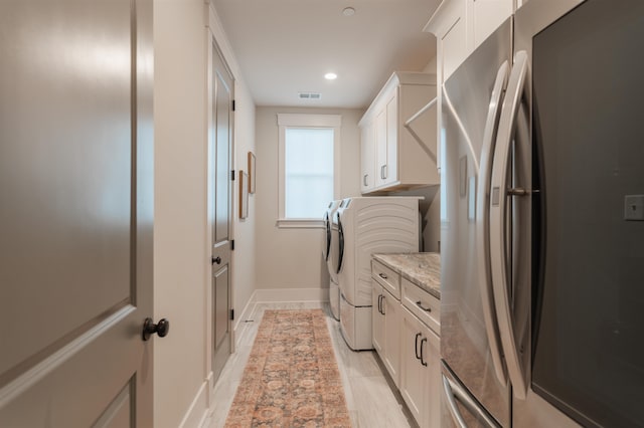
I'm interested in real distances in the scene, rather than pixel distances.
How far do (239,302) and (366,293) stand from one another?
140 centimetres

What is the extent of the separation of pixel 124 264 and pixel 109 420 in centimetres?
34

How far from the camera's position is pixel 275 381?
7.52 feet

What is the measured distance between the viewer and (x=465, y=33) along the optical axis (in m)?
1.53

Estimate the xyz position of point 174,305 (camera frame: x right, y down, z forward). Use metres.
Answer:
(-0.75, 0.47, 1.52)

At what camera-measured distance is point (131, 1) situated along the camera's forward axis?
29.9 inches

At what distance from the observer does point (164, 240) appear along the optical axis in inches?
54.6

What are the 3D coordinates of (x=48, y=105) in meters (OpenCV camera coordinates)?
(-0.44, -0.17, 0.48)

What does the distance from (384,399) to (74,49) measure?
240 cm

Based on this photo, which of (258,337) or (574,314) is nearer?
(574,314)

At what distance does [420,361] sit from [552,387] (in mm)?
1111

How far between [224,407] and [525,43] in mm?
2397

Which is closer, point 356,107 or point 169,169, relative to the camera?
point 169,169

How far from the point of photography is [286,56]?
2904 millimetres

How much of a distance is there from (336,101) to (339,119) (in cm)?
29

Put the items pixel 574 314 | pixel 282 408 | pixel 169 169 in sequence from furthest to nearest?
pixel 282 408 > pixel 169 169 > pixel 574 314

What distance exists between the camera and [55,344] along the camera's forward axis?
0.51 metres

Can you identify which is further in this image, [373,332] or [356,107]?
[356,107]

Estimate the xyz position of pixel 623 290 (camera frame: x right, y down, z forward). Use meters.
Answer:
(0.49, 0.12, 0.49)

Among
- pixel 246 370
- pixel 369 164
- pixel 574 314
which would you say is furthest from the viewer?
pixel 369 164

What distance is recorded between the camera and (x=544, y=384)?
640mm

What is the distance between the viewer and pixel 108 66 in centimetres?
65

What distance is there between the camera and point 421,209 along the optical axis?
322 cm
